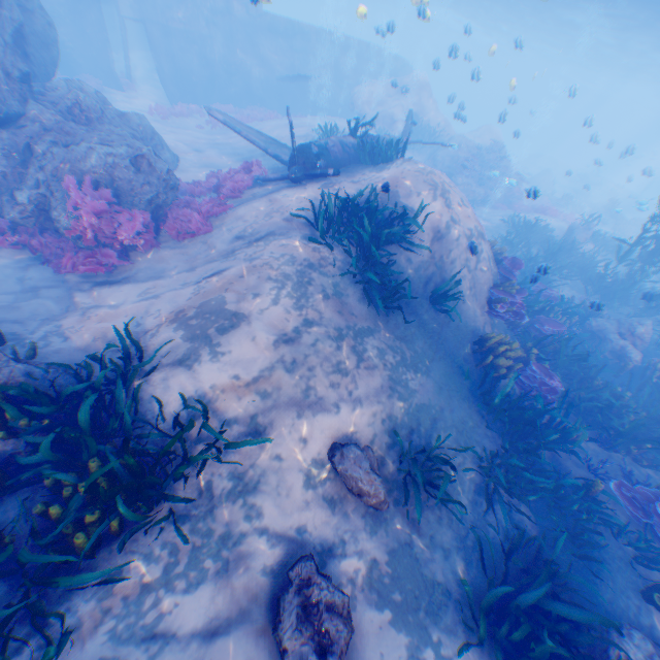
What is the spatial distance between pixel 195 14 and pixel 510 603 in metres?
32.9

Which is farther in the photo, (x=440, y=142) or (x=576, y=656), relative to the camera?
(x=440, y=142)

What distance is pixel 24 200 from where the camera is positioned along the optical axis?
26.2 feet

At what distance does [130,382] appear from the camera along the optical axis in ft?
17.7

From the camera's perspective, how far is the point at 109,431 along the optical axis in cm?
480

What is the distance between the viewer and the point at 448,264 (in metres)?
8.87

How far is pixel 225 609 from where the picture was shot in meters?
4.05

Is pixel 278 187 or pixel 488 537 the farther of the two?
pixel 278 187

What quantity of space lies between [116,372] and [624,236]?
35243mm

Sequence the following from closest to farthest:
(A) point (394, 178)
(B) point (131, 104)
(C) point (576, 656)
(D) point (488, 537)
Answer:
(C) point (576, 656) < (D) point (488, 537) < (A) point (394, 178) < (B) point (131, 104)

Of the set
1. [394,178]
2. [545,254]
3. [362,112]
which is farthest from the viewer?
[362,112]

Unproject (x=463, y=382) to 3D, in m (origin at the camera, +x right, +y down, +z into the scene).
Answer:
(3.19, 1.25, 7.89)

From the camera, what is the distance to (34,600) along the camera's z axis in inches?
144

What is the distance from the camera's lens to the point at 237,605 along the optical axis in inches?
163

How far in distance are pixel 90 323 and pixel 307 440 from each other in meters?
5.18

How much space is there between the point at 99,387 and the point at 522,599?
7.02 metres

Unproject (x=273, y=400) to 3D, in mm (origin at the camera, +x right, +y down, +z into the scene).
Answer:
(-932, 1171, 5473)

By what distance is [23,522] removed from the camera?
4.22 meters

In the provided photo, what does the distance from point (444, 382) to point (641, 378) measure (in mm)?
8495

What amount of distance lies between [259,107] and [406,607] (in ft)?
104

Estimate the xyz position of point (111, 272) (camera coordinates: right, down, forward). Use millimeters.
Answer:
(-5318, -1396, 8047)

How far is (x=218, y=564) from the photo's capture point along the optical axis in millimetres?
4336

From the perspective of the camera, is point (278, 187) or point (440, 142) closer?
point (278, 187)
